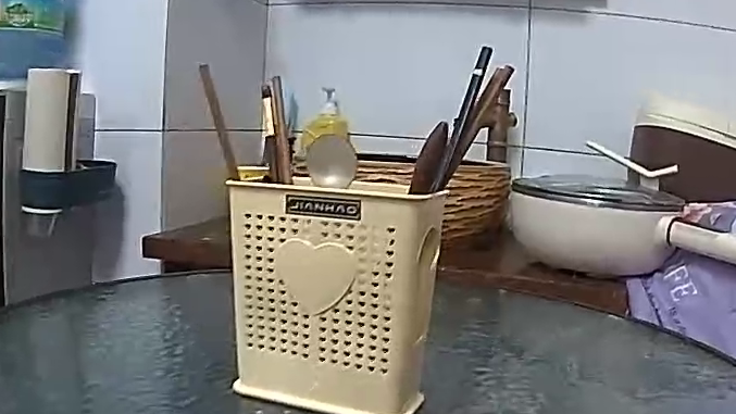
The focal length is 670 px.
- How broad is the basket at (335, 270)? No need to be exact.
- About 0.14 m.
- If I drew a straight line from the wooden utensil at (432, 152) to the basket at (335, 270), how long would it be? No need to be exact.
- About 0.10 m.
